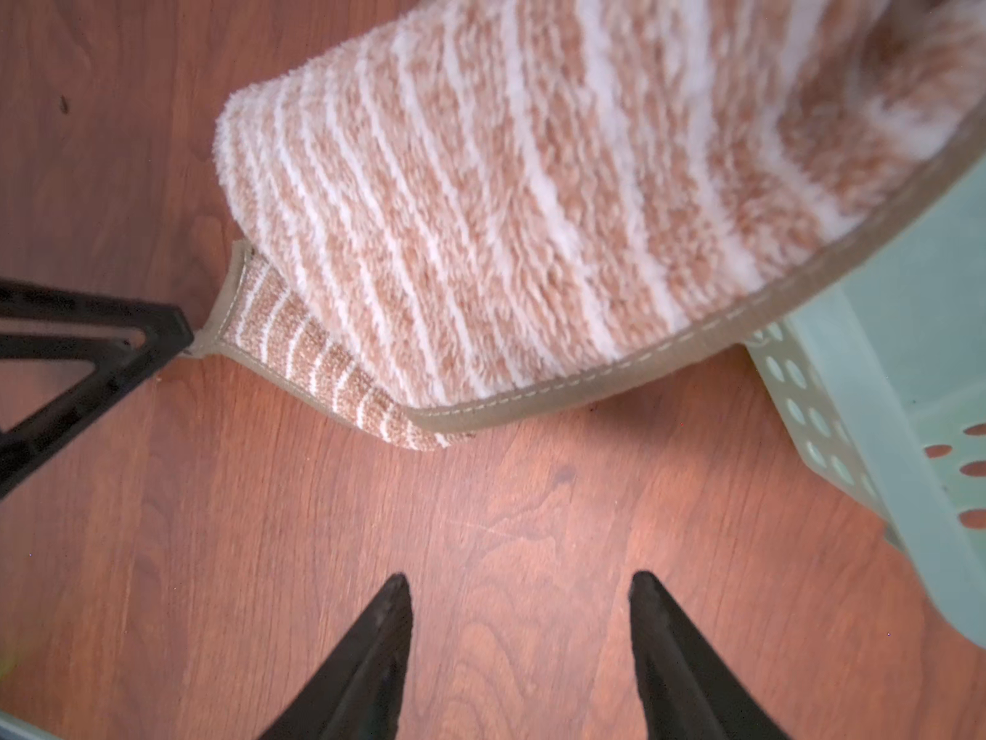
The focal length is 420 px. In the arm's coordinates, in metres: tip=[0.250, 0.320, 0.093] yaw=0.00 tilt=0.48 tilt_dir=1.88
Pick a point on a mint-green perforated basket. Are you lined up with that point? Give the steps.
Mint-green perforated basket: at (949, 376)
Going straight down, the gripper lands at: (564, 494)
Offset right in the picture: about 0.140 m
Offset up in the picture: about 0.048 m
Picture right, in the arm's axes = (cos(yaw), sin(yaw)) = (cos(0.00), sin(0.00)) = (1.000, 0.000)
Picture up, in the arm's axes = (-sin(yaw), cos(yaw)) = (0.000, 1.000)
Move = offset right * picture right + offset up * picture up = 0.140 * (1.000, 0.000) + 0.048 * (0.000, 1.000) = (0.140, 0.048) m
Goal = tip + move = (0.250, 0.320) + (0.140, 0.048) = (0.390, 0.368) m
Length of the move = sqrt(0.140^2 + 0.048^2) = 0.148 m
Lined up (within 0.02 m)? 0.148 >= 0.02, so no
